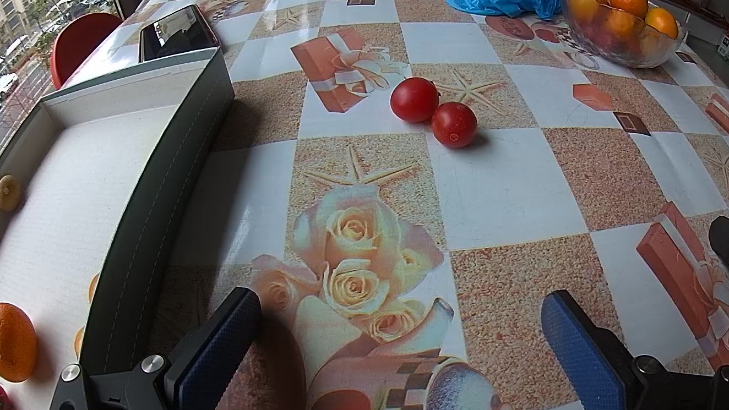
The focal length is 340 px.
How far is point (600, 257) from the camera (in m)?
0.12
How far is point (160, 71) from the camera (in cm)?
16.4
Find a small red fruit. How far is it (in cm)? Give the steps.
Position in the image: (453, 122)
Opposite edges: (431, 124), (477, 124)
Size in the image = 477 − 431 = 46 px
Physical size ≈ 2.1 cm
Depth = focal length × physical size / size in the image = 340 × 2.1 / 46 = 15.5 cm
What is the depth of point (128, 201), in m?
0.09
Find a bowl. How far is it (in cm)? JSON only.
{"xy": [613, 33], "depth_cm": 20.6}
